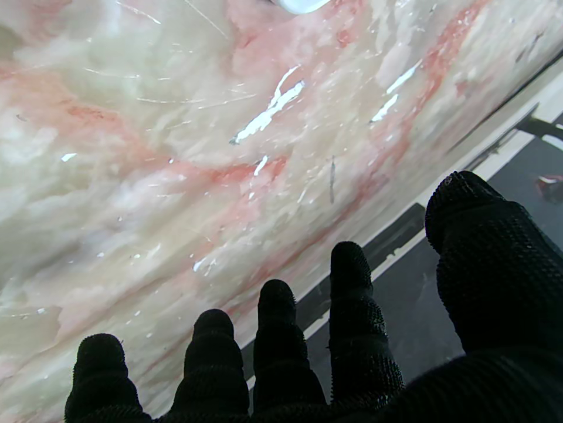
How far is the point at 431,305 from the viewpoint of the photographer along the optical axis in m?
0.506

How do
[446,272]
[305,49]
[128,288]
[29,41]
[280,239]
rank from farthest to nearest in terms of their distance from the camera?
[280,239]
[128,288]
[305,49]
[29,41]
[446,272]

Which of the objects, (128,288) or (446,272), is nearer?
(446,272)

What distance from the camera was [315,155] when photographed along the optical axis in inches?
10.75

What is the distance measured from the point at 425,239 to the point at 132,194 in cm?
52.4

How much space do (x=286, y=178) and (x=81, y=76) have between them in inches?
6.78

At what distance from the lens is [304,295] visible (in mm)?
558

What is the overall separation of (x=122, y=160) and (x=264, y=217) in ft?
0.503

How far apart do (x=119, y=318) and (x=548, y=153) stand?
77.0 cm

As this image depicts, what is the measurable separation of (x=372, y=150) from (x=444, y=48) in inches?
4.58

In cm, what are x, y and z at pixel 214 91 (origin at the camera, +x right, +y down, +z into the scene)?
(-3.2, -5.8, 15.6)

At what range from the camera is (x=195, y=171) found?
0.613 ft

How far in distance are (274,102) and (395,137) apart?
237 mm

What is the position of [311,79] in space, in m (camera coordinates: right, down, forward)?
(0.019, -0.081, 0.199)

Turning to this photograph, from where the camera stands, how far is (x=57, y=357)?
0.732 ft

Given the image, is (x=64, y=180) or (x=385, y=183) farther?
(x=385, y=183)

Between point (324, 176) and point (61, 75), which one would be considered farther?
point (324, 176)

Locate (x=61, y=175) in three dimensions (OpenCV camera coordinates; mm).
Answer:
(-91, -15, 134)

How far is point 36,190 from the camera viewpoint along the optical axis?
0.131 metres

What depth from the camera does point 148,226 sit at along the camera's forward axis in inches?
7.56

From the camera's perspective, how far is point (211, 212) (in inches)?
8.96

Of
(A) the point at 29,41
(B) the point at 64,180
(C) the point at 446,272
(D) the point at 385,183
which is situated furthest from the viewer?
(D) the point at 385,183

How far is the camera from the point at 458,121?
535mm
